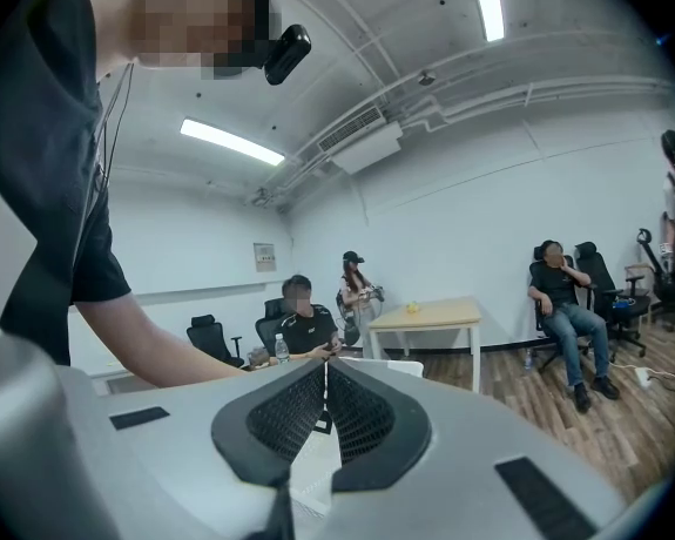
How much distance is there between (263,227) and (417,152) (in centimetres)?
295.3

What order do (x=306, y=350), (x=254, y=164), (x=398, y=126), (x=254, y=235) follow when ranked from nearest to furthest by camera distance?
(x=306, y=350) < (x=398, y=126) < (x=254, y=164) < (x=254, y=235)

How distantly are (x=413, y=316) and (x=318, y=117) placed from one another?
2763mm

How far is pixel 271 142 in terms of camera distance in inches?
88.10

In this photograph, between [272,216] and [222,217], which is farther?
[272,216]

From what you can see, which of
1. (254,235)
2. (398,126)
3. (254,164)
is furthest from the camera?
(254,235)

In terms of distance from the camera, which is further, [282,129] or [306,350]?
[282,129]

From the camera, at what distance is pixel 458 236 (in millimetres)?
1985

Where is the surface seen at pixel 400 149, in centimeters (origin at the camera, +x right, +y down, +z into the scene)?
(96.1, -178.0, 230.3)

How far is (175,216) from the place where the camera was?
2020 mm

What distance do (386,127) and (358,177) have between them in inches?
40.80

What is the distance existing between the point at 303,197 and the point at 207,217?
183.2 centimetres

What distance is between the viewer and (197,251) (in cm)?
225.4

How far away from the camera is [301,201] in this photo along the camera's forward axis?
3.517 meters

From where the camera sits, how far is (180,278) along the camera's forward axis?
1.988 metres

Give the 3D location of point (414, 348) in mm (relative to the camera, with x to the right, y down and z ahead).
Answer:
(1122, 1113, 2349)

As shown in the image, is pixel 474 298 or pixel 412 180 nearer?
pixel 474 298

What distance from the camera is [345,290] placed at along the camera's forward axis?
2.066m

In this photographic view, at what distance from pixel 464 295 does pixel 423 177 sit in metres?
1.620

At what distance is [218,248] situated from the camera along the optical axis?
2537 mm

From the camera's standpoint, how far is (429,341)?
2233 millimetres

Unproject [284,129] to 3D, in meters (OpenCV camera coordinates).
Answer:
(-0.716, -1.994, 2.076)

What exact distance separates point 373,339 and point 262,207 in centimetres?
320.7
